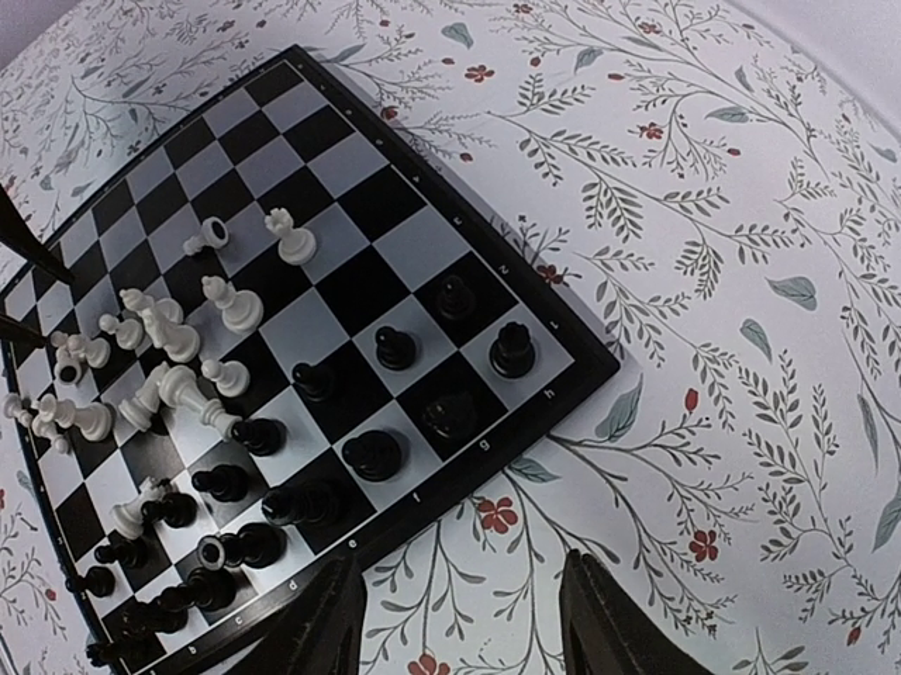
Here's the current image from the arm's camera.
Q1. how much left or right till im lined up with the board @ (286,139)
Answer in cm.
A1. left 9.1 cm

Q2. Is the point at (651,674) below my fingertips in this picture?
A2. yes

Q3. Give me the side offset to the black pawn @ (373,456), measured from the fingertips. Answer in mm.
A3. left 29 mm

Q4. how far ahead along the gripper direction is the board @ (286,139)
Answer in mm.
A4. 196 mm

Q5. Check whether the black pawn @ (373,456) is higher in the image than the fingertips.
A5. yes

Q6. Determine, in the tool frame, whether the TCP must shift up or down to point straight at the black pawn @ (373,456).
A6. down

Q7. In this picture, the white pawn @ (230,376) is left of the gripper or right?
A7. left

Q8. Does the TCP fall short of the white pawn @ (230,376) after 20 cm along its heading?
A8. no

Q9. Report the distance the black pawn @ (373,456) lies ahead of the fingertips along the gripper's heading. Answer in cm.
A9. 6.9 cm

